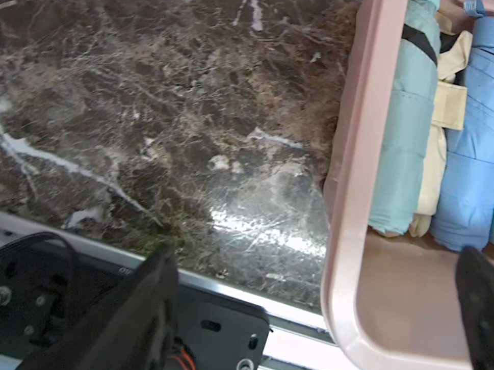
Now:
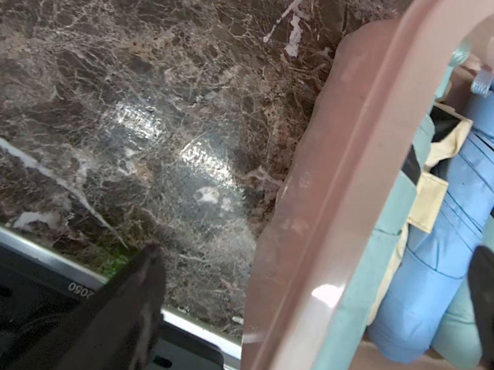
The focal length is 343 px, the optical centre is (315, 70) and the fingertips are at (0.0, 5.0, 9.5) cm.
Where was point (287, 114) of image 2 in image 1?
[267, 78]
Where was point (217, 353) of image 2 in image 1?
[260, 310]
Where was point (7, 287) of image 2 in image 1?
[70, 278]
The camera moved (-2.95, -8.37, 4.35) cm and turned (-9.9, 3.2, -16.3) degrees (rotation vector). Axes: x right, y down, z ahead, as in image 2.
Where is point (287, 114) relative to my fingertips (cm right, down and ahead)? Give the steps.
Same point in image 1: (267, 78)
Lens distortion: small
Without the rotation = (267, 78) rotated by (9.9, -3.2, 16.3) degrees = (255, 2)
Parallax in y = 2 - 114 = -112 px
Pixels from centre = 2 - 70 = -68 px
Depth = (focal length * move down - pixels from centre * move ahead) / parallax = (343 * (-8.37) - (-68) * 4.35) / (-112) = (-2870.91 - (-295.8)) / (-112) = -2575.11 / (-112) = 23.0 cm
Right of the camera = (x - centre x) * depth / focal length = (287 - 315) * 23.0 / 343 = -1.9 cm
Down from the camera = (y - centre y) * depth / focal length = (114 - 70) * 23.0 / 343 = 3.0 cm
Offset = (right, down, depth) - fingertips = (-1.9, 3.0, 23.0) - (0.0, 5.0, 9.5) = (-1.9, -2.0, 13.5) cm
Is that point where the fingertips would close? no
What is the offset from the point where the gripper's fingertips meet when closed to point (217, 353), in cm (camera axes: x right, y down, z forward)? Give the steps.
Same point in image 1: (260, 310)
Lens distortion: small
Without the rotation = (260, 310) rotated by (9.9, -3.2, 16.3) degrees = (194, 209)
Parallax in y = 209 - 353 = -144 px
Pixels from centre = 209 - 70 = 139 px
Depth = (focal length * move down - pixels from centre * move ahead) / parallax = (343 * (-8.37) - 139 * 4.35) / (-144) = (-2870.91 - 604.65) / (-144) = -3475.56 / (-144) = 24.1 cm
Right of the camera ~ -6.8 cm
Down from the camera ~ 18.7 cm
Offset = (right, down, depth) - fingertips = (-6.8, 18.7, 24.1) - (0.0, 5.0, 9.5) = (-6.8, 13.7, 14.6) cm
Is that point where the fingertips would close? no
